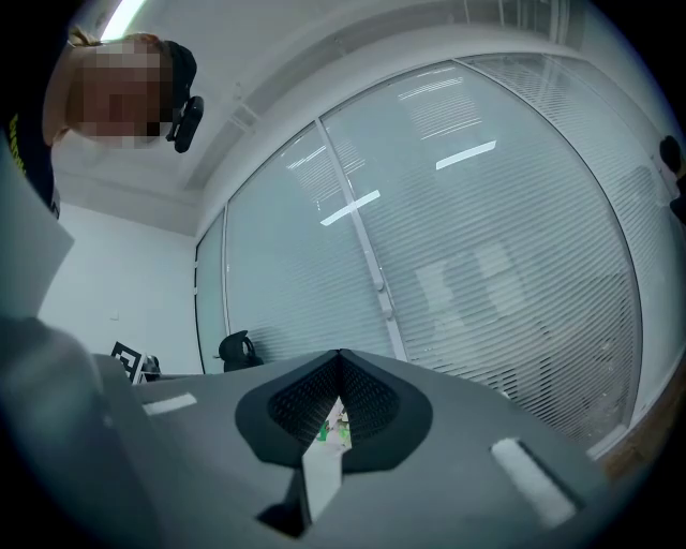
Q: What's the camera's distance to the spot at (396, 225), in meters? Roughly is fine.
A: approx. 0.54 meters
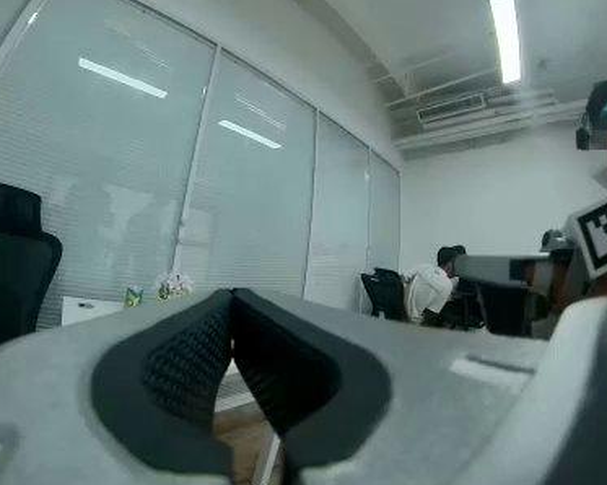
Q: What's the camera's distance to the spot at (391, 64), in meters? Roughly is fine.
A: approx. 2.58 meters
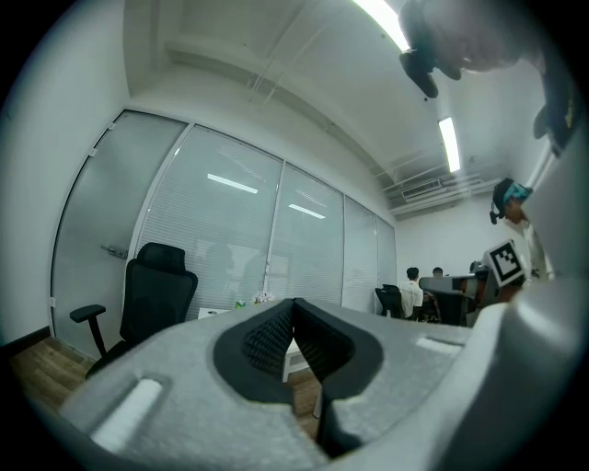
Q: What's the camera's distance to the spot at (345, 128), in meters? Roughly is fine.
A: approx. 1.93 meters
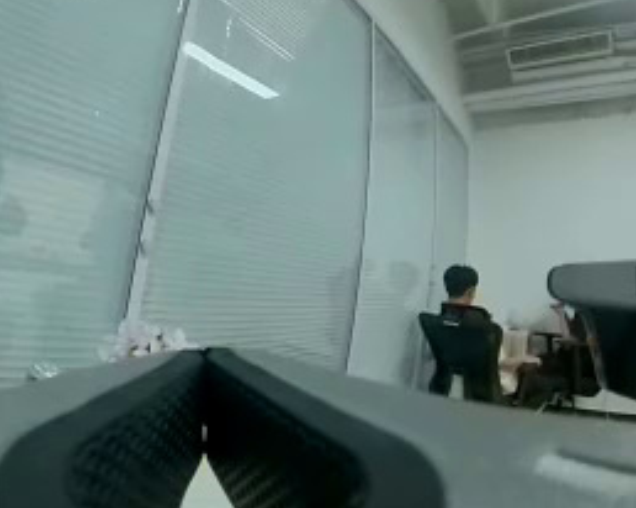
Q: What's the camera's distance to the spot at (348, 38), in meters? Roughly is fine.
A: approx. 1.53 meters
